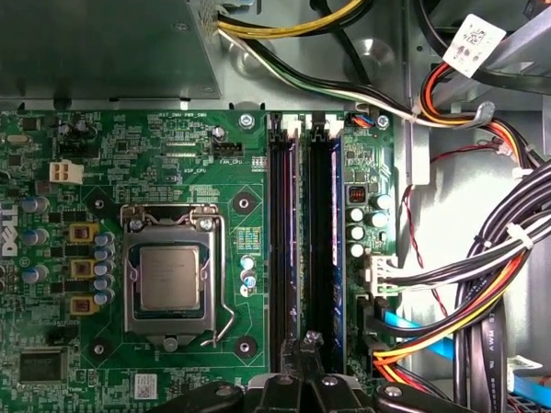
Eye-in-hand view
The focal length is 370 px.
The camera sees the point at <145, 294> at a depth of 7.2 inches.
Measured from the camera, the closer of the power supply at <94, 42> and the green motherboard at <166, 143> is the power supply.
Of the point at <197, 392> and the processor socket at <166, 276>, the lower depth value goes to the point at <197, 392>.
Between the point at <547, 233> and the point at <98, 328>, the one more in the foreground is the point at <547, 233>.
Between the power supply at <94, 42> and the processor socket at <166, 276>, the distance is 4.3 inches.
